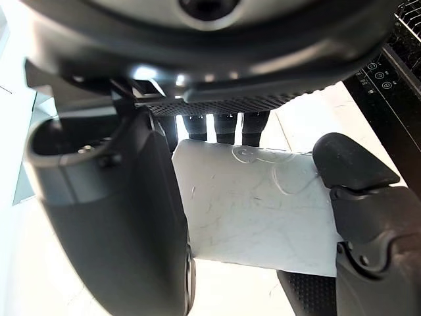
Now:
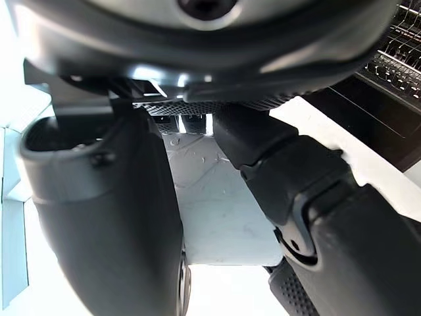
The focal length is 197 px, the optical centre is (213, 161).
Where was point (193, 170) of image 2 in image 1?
[246, 186]
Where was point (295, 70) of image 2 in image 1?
on the gripper
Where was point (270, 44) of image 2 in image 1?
on the gripper
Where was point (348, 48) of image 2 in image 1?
on the gripper
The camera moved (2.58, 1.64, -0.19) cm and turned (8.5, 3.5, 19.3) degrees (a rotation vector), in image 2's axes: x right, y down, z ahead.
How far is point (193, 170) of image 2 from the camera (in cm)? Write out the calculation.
Same point in image 1: (246, 186)
Lens distortion: small
With the camera's turn undone = (246, 186) rotated by (-8.5, -3.5, -19.3) degrees = (246, 205)
Parallax in x = 246 - 193 = 53 px
Pixels from centre = 246 - 213 = 33 px
Depth = (focal length × move right - pixels from centre × move ahead) / parallax = (197 × 2.58 - 33 × (-0.19)) / 53 = (508.26 - (-6.27)) / 53 = 514.53 / 53 = 9.7 cm
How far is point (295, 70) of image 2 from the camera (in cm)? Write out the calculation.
Same point in image 1: it moves with the camera, so can't triangulate
Estimated depth ≈ 5.1 cm
